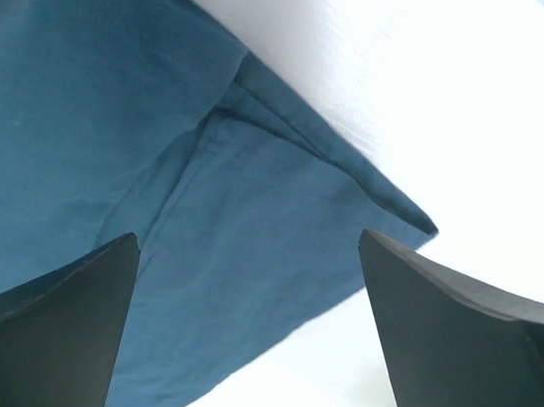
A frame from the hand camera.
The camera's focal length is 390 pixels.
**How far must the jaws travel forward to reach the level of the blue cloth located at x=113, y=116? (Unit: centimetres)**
Something like 7.2 centimetres.

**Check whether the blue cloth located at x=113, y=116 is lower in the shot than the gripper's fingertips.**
No.

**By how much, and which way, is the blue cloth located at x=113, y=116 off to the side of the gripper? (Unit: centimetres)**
From here, 6.8 centimetres left.

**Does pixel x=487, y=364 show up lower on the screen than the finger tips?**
Yes.

